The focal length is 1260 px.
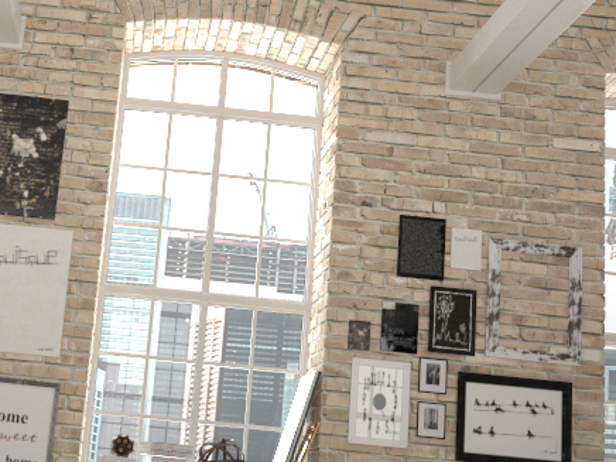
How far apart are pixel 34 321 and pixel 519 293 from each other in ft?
9.95

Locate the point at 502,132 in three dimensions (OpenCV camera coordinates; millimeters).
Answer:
(1252, -649, 8335)

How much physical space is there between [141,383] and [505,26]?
330 cm

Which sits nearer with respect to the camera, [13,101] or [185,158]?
[13,101]

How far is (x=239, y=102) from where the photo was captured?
28.9 ft

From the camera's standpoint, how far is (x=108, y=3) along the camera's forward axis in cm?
808

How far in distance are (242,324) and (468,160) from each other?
185cm

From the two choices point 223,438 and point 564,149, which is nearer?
point 223,438

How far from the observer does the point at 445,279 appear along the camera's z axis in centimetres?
810

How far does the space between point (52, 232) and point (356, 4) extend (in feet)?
8.23

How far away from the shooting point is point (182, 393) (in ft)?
27.5

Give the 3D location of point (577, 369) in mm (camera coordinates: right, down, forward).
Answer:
(1652, 847, 8118)

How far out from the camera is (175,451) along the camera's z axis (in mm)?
7949

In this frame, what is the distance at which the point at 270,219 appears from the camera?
8699 millimetres

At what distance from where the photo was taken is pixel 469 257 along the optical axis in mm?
8131

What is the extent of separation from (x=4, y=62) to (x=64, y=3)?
0.56m

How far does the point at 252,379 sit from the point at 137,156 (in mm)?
1704

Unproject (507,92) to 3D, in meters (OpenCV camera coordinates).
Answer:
(1.30, -0.91, 8.41)

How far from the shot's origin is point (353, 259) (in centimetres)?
802

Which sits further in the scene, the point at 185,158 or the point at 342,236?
the point at 185,158

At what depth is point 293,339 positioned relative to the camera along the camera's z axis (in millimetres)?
8571
